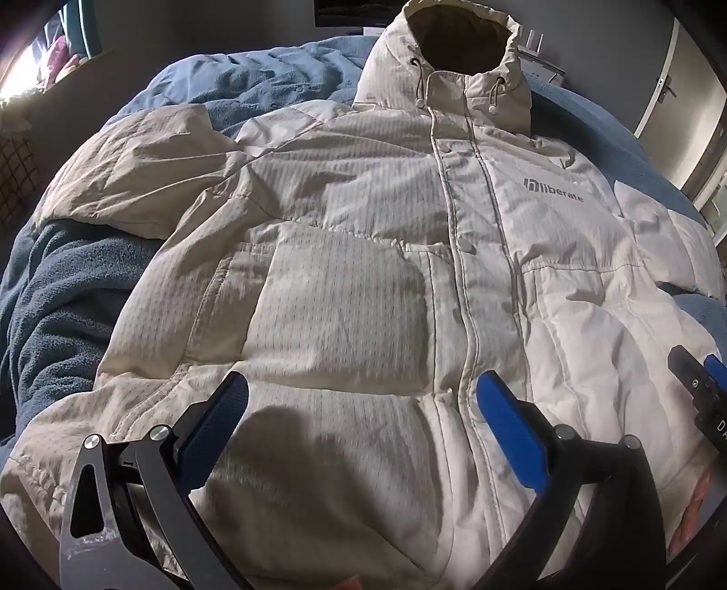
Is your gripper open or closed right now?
My gripper is open, with its two jaws spread wide apart.
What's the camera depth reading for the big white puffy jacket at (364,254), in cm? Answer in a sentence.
I'd estimate 20 cm.
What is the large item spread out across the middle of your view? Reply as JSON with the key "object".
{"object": "white puffy jacket"}
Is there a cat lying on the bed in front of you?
No, there isn't.
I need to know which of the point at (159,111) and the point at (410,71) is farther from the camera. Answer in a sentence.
It would be the point at (410,71).
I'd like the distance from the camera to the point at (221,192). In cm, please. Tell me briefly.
21 cm from the camera.
